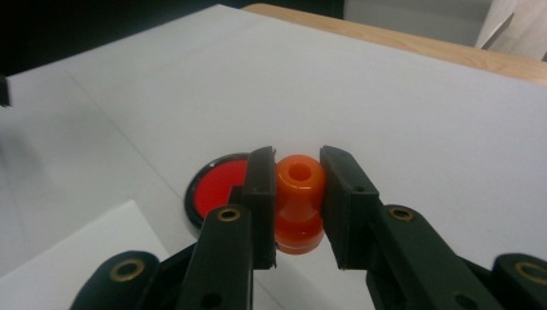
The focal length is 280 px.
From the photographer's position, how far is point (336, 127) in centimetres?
23.9

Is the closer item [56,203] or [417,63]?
[56,203]

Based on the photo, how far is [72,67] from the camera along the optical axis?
0.382 metres

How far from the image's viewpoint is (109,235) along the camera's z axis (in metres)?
0.182

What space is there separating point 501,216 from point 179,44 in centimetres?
41.4

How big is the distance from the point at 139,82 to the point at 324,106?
8.87 inches

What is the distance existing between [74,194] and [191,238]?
11.0 cm

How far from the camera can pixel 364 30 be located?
1.401 feet

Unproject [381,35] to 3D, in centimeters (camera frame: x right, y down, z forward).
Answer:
(15.9, -17.4, 40.9)

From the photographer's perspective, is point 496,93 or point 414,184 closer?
point 414,184

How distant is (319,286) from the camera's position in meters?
0.146

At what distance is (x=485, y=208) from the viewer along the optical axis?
0.169 metres

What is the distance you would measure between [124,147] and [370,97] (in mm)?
231

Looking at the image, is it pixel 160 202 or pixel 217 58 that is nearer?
pixel 160 202

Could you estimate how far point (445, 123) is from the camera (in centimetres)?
22.8

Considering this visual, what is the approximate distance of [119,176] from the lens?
222mm

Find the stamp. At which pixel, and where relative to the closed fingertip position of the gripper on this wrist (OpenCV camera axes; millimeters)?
[298,200], offset (0, 8, -21)

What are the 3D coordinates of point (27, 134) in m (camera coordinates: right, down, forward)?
(-0.245, -0.019, 0.278)
